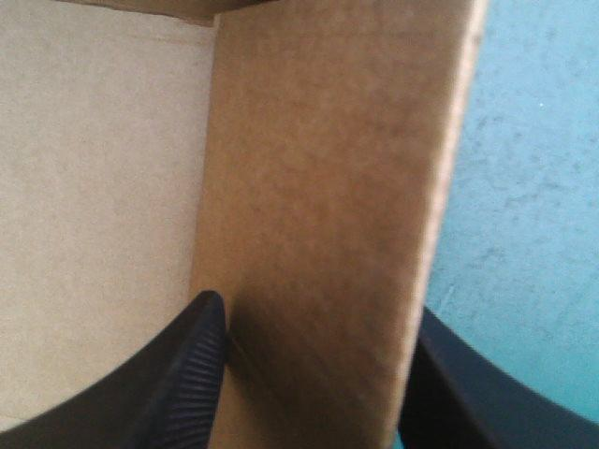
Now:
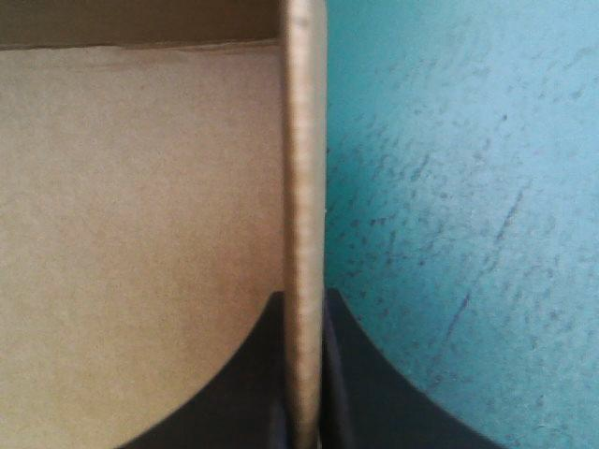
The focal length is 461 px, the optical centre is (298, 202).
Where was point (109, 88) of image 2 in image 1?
out of view
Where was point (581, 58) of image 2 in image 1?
out of view
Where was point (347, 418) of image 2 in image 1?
on the gripper
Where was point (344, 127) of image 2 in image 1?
out of view
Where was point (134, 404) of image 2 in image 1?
out of view
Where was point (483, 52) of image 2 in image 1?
out of view
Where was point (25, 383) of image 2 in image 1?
out of view
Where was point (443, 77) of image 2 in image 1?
out of view
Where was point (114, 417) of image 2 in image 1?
out of view
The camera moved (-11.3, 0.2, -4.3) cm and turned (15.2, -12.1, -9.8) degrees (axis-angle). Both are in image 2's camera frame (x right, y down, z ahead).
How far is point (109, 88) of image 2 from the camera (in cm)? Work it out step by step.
Match in image 1: out of view, so can't triangulate
Depth ≈ 18.4 cm
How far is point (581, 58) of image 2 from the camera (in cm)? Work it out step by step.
Match in image 1: out of view, so can't triangulate
Depth ≈ 22.3 cm
